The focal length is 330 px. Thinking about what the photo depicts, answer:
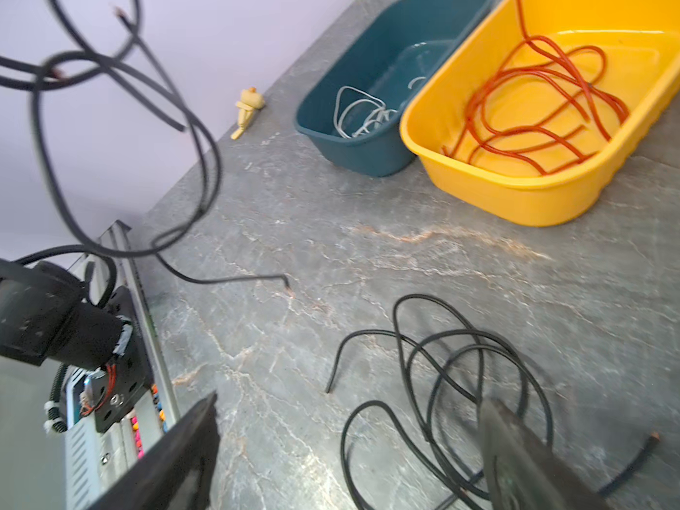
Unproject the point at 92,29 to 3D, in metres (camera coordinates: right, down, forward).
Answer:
(-0.397, -0.340, 0.513)

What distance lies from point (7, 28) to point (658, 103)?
0.765 metres

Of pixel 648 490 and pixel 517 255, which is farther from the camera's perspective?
pixel 517 255

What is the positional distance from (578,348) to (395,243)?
0.507 feet

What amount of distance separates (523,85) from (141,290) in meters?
0.551

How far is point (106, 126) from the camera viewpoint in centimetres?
57.7

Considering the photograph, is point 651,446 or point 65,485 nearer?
point 651,446

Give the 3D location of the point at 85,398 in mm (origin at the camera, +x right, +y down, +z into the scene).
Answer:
(-291, 152, 396)

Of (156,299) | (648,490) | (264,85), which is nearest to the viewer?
(648,490)

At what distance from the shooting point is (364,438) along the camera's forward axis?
239mm

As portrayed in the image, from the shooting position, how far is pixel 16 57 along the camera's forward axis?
0.483 m

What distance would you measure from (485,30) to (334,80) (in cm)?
18.7

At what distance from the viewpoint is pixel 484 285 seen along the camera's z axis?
0.248m

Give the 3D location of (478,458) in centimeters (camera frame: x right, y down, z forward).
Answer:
(8.3, 11.2, 20.2)

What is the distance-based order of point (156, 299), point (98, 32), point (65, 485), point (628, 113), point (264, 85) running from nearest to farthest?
point (628, 113)
point (65, 485)
point (156, 299)
point (98, 32)
point (264, 85)

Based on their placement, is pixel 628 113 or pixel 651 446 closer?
pixel 651 446

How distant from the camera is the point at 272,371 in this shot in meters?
0.305

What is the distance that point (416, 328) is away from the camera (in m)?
0.258

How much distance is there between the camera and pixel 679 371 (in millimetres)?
176

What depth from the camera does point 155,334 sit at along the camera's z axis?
421 mm

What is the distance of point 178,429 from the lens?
0.265 feet

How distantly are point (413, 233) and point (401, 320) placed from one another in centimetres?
7.8

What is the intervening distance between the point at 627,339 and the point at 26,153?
0.785 m
